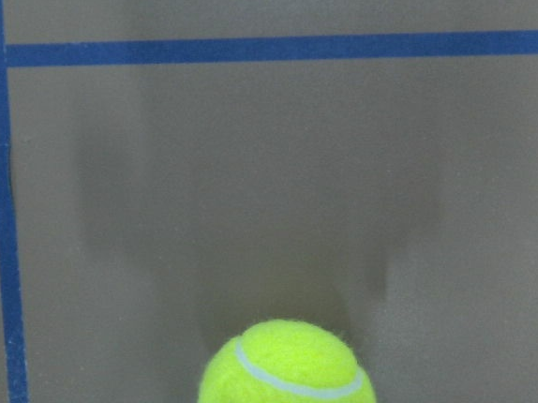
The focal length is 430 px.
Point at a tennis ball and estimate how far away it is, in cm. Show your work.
Position in the image: (282, 361)
Opposite edges: (210, 361), (356, 361)
Apparent size = 356 − 210 = 146 px
Real size ≈ 5.5 cm
Distance = focal length × real size ÷ apparent size = 430 × 5.5 ÷ 146 = 16.2 cm
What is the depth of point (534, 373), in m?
0.195
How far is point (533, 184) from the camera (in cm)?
18.5
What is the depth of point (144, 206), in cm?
19.3
